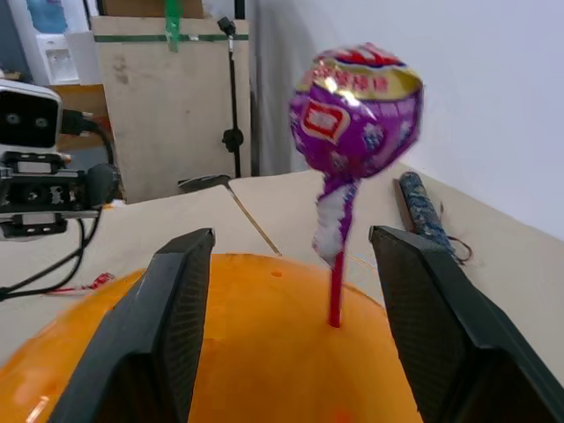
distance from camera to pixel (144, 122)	924 millimetres
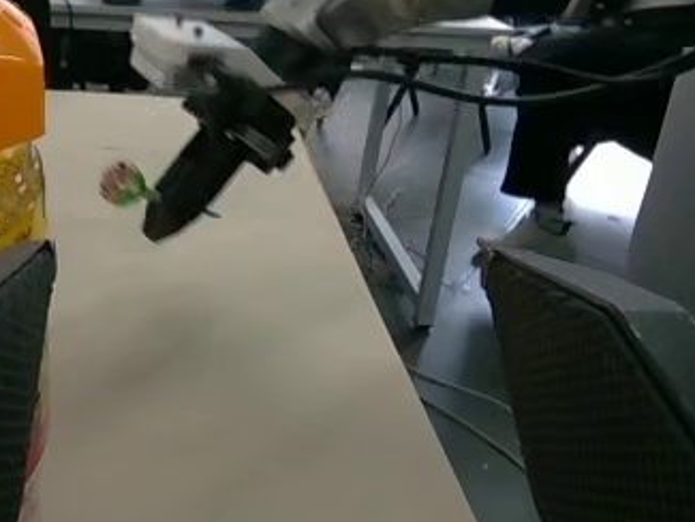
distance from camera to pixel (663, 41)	439 millimetres
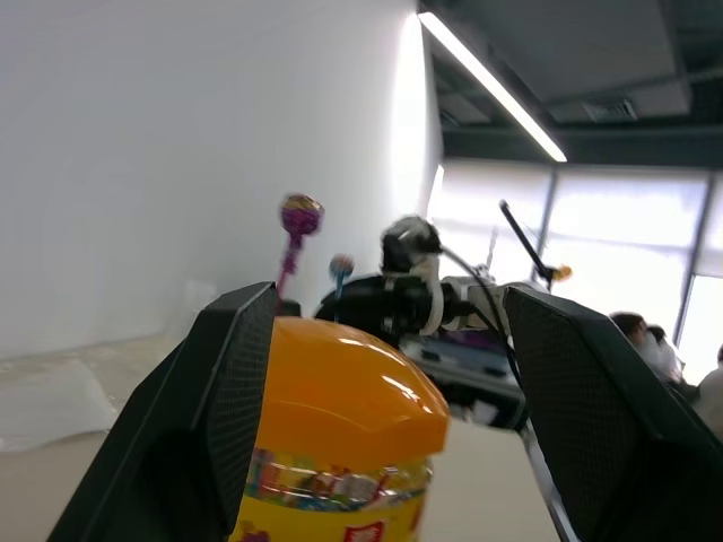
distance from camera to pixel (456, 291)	443 millimetres
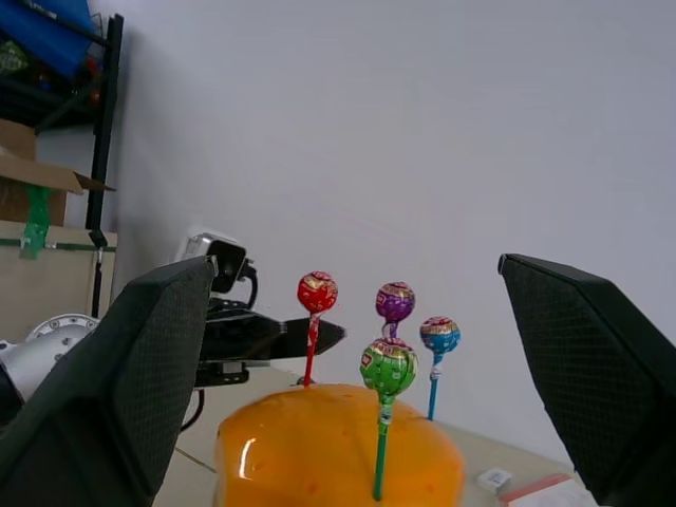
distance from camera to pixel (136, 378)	63 millimetres
